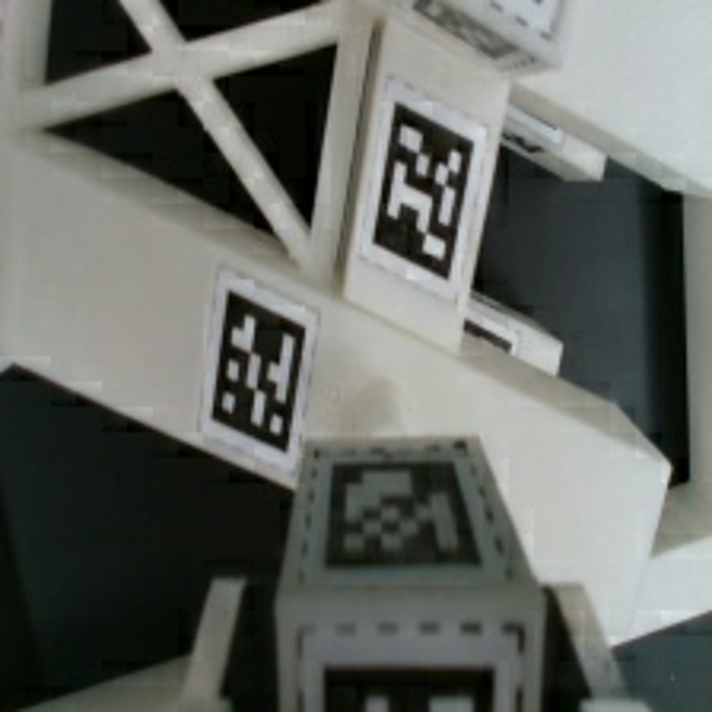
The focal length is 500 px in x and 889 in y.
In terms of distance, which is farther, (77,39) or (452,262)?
(77,39)

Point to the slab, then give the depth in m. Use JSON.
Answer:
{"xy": [192, 239], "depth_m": 0.130}

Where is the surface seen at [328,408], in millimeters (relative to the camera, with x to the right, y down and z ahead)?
(-9, 9, 137)

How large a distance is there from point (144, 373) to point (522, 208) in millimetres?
165

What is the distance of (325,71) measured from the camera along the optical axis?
0.215 meters

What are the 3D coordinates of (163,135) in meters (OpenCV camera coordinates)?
(-0.084, -0.052, 0.215)

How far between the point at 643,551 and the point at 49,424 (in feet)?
0.795

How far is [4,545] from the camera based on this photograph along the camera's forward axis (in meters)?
0.240

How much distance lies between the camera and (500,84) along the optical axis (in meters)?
0.127

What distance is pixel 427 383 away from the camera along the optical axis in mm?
137

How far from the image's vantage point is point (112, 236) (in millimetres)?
129

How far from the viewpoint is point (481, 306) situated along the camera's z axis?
21.9 centimetres

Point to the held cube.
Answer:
(395,541)

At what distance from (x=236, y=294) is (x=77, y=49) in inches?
5.16

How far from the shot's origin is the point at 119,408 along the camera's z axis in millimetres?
135

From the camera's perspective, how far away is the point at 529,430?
0.140 metres

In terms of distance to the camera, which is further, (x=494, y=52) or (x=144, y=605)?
(x=144, y=605)

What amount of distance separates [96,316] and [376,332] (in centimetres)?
7.3

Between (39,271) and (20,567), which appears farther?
(20,567)
